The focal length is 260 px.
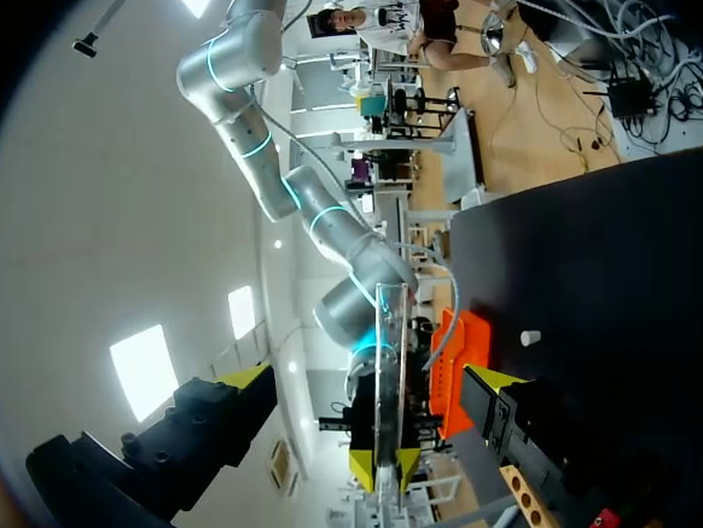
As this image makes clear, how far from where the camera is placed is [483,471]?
1.239ft

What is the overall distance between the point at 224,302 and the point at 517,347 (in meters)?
2.970

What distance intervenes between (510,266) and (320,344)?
5420 mm

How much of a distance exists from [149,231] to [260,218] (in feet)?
7.305

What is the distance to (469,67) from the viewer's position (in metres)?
1.150

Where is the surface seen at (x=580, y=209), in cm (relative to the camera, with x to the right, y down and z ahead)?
(25.8, -6.6, 20.0)

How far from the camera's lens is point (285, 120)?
4.803 meters

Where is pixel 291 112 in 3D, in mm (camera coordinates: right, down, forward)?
(-1425, -3508, 5112)

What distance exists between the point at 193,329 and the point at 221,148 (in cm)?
212.0

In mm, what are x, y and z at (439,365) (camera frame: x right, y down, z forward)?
(218, 254, 581)

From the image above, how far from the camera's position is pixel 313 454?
15.132ft

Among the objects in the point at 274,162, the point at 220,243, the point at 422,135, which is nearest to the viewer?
the point at 274,162

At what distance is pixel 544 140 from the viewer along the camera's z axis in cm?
98.8

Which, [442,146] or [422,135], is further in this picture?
[422,135]

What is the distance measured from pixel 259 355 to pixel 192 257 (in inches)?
75.35

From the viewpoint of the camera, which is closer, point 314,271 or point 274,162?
point 274,162

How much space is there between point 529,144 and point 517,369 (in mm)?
1422

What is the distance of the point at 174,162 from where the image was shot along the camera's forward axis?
5.967 ft

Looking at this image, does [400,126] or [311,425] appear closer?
[400,126]

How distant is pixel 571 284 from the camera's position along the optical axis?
22.4 centimetres

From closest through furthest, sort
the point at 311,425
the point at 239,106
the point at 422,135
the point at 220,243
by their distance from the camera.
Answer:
the point at 239,106 → the point at 220,243 → the point at 422,135 → the point at 311,425

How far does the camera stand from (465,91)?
1819mm

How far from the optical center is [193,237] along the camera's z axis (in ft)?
7.215
